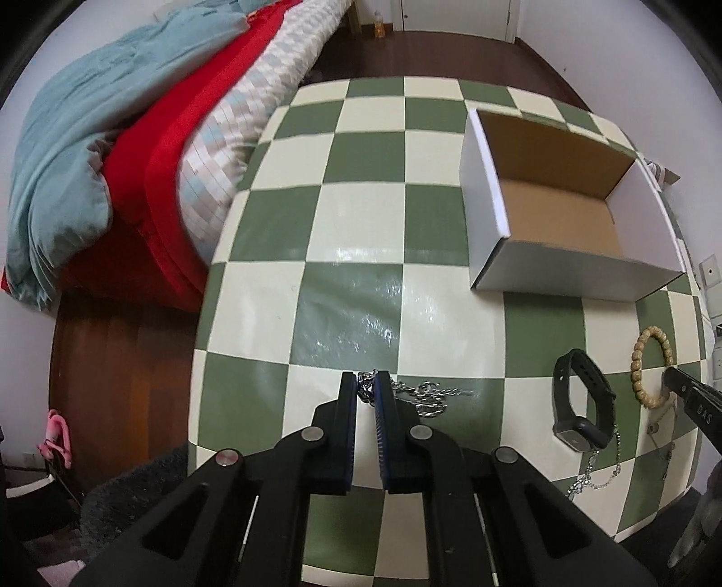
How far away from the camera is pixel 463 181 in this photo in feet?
0.659

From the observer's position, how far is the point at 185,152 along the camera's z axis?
247 mm

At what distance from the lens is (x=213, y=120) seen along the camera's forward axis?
0.270 meters

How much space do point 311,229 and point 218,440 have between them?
0.606ft

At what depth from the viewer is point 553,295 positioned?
176mm

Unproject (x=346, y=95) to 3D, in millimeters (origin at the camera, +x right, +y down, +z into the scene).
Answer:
(-21, -271, 279)

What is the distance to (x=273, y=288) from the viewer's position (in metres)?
0.205

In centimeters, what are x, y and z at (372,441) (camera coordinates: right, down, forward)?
(0.6, 8.7, 16.4)

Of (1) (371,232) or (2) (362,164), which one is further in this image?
(2) (362,164)

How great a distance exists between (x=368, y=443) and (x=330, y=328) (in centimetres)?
8.2

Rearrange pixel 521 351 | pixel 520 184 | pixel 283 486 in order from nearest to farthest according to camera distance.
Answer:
1. pixel 283 486
2. pixel 521 351
3. pixel 520 184

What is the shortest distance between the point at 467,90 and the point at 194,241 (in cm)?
40.5

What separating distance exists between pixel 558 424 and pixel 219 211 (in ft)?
1.248

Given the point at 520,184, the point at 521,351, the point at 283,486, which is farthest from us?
the point at 520,184

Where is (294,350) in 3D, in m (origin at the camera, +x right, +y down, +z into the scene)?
(-0.048, 0.031, 0.189)

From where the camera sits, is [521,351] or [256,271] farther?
[256,271]

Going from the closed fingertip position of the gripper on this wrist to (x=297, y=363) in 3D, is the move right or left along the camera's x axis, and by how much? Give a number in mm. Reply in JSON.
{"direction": "left", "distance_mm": 45}

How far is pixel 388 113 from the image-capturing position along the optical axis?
0.257 metres

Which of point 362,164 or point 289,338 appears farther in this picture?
point 362,164

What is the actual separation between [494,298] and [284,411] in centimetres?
16.7

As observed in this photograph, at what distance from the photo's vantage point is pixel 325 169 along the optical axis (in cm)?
23.7

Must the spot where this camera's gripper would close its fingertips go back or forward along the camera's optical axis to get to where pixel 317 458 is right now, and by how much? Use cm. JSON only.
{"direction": "back", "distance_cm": 6.4}

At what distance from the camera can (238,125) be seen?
292 mm

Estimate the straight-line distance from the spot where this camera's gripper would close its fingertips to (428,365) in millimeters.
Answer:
62

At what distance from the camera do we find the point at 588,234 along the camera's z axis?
0.184m

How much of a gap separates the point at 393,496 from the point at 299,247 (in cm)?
19.6

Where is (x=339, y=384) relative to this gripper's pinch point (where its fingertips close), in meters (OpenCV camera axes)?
(-0.016, 0.017, 0.049)
